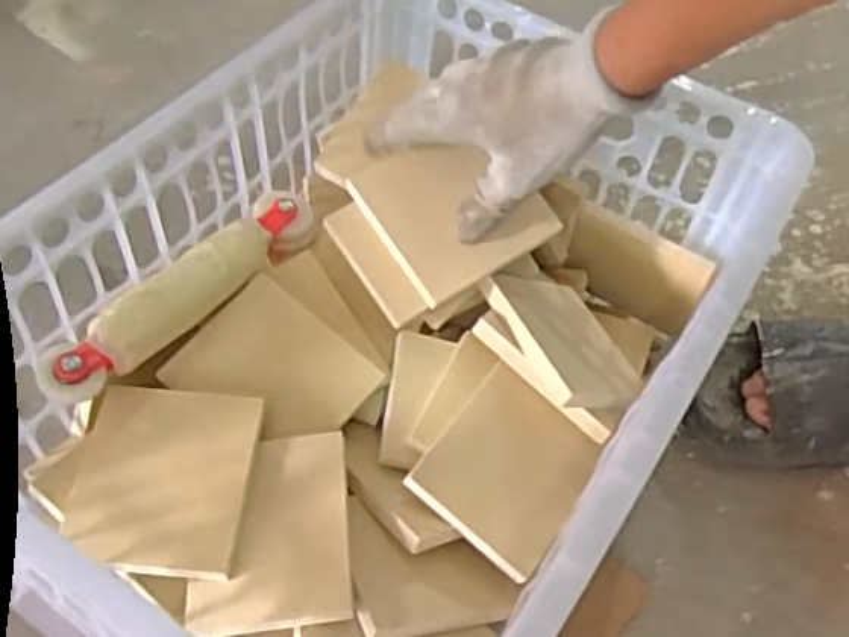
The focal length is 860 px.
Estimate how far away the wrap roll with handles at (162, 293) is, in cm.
48.8
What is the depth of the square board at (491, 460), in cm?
46.3
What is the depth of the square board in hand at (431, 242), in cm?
51.2
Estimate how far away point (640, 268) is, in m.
0.597
